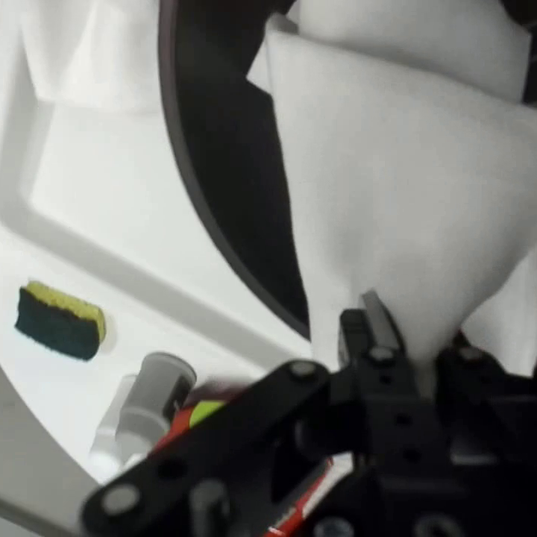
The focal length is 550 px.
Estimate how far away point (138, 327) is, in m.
0.41
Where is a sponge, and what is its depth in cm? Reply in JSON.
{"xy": [60, 321], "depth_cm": 41.1}
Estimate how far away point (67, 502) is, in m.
1.38
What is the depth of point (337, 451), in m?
0.12
